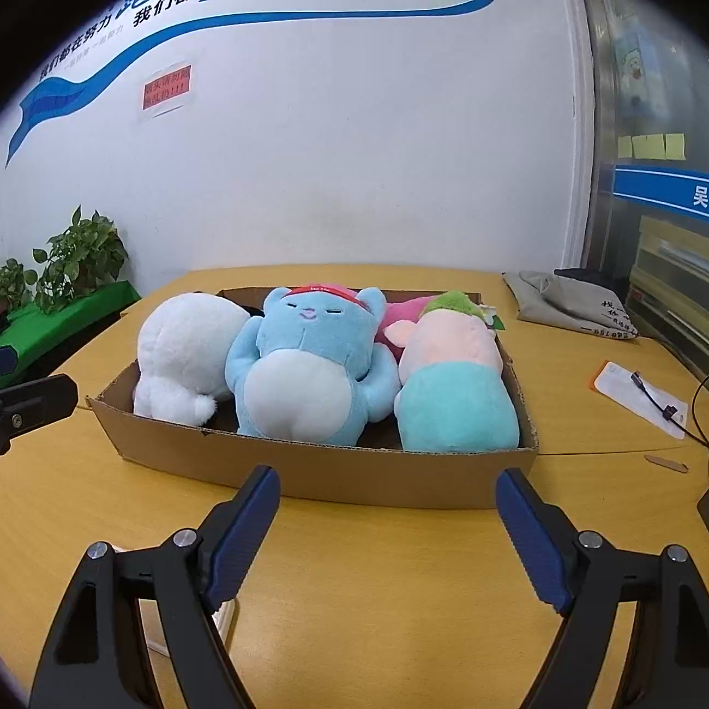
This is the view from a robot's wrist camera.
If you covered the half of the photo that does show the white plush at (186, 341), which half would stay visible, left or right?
right

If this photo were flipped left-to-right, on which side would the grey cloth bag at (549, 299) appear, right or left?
left

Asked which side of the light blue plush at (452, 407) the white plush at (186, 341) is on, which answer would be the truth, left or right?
left

